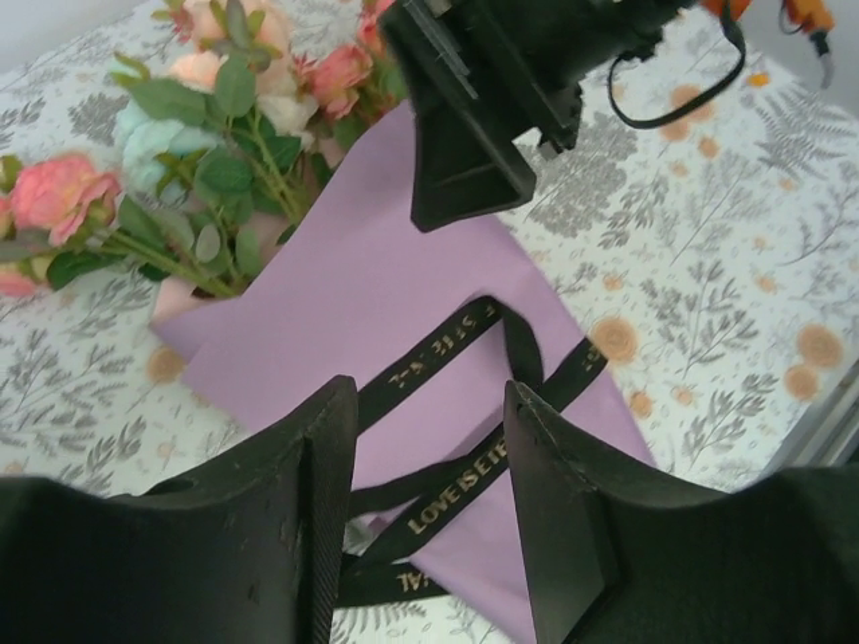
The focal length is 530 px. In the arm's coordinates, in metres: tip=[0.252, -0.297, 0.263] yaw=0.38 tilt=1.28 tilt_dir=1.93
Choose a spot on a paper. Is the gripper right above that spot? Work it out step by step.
Paper: at (389, 295)
Where the gripper would land: (406, 480)
Error right in the picture: about -0.016 m
Error up in the picture: about 0.127 m
Picture right, in the arm's axes = (cos(yaw), sin(yaw)) = (cos(0.38), sin(0.38)) = (0.929, 0.371)
Picture up, in the arm's axes = (-sin(yaw), cos(yaw)) = (-0.371, 0.929)
Move = error right * picture right + error up * picture up = -0.016 * (0.929, 0.371) + 0.127 * (-0.371, 0.929) = (-0.062, 0.112) m
New position = tip + move = (0.252, -0.297) + (-0.062, 0.112) = (0.190, -0.185) m
Length of the move = sqrt((-0.062)^2 + 0.112^2) = 0.128 m
Lined up (within 0.02 m)? 0.128 >= 0.02, so no
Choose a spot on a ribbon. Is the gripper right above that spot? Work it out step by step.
Ribbon: at (463, 475)
Where the gripper would land: (406, 480)
Error right in the picture: about 0.038 m
Error up in the picture: about 0.002 m
Picture right, in the arm's axes = (cos(yaw), sin(yaw)) = (cos(0.38), sin(0.38)) = (0.929, 0.371)
Picture up, in the arm's axes = (-sin(yaw), cos(yaw)) = (-0.371, 0.929)
Move = error right * picture right + error up * picture up = 0.038 * (0.929, 0.371) + 0.002 * (-0.371, 0.929) = (0.035, 0.016) m
New position = tip + move = (0.252, -0.297) + (0.035, 0.016) = (0.287, -0.281) m
Length of the move = sqrt(0.035^2 + 0.016^2) = 0.038 m
Lined up (within 0.02 m)? 0.038 >= 0.02, so no
